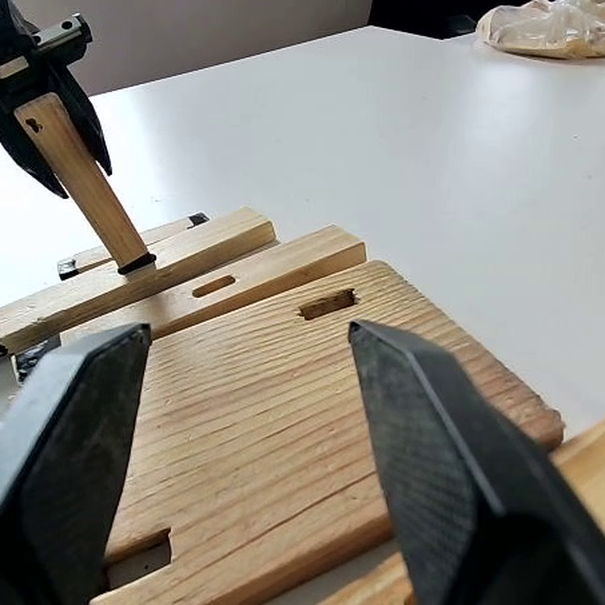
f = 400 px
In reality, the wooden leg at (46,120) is 23 mm wide.
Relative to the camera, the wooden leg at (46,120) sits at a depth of 227 mm.
